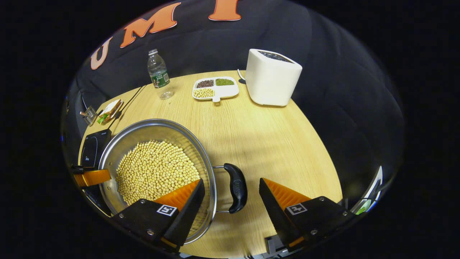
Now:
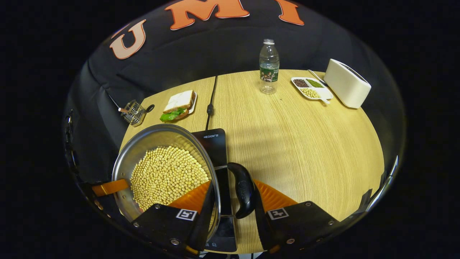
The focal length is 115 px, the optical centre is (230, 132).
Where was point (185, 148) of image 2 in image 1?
[179, 145]
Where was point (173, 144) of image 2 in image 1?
[166, 140]
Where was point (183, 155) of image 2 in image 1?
[175, 151]
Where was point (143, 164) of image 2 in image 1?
[132, 156]
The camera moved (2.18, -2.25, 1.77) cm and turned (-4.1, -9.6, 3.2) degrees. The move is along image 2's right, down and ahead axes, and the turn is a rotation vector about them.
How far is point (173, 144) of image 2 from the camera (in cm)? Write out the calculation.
In image 1: (166, 140)
Lens distortion: too large to triangulate
Depth ≈ 21.3 cm
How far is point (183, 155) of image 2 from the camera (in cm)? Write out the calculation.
In image 1: (175, 151)
Lens distortion: too large to triangulate
Depth ≈ 20.5 cm
